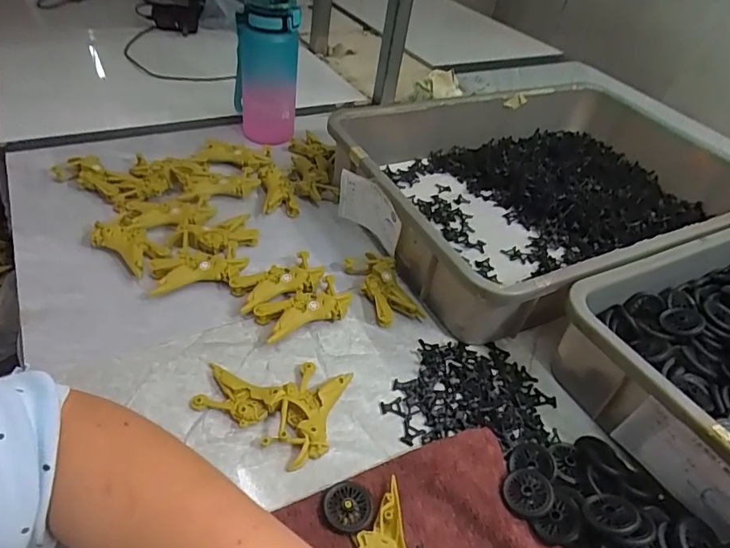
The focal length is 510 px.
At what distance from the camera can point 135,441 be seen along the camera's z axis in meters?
0.306

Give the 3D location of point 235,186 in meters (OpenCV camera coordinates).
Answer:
(-0.170, -0.114, 0.659)

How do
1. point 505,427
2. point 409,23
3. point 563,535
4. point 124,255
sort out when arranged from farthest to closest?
point 409,23 > point 124,255 > point 505,427 > point 563,535

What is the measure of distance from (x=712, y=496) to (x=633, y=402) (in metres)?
0.083

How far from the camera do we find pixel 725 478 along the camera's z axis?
0.386 m

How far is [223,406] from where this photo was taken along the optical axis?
436 millimetres

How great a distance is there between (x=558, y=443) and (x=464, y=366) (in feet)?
0.349

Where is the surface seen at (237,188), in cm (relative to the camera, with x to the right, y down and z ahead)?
(-16.8, -11.2, 65.9)

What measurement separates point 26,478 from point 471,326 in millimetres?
383

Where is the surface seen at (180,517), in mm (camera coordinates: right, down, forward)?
(-105, 138, 282)

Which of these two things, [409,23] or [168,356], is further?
[409,23]

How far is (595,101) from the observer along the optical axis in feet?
2.860

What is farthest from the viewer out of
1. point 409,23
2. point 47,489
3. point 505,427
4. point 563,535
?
point 409,23

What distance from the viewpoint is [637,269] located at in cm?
51.3

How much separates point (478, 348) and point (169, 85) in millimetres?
808

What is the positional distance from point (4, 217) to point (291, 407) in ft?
2.343

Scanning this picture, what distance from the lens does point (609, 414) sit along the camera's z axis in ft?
1.518

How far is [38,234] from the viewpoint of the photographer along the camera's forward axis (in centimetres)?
58.0

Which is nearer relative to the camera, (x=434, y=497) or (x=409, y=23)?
(x=434, y=497)

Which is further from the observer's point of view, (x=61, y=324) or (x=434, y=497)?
(x=61, y=324)

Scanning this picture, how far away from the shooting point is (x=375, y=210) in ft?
1.954

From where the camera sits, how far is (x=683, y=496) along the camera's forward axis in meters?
0.417

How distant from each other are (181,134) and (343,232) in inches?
14.42
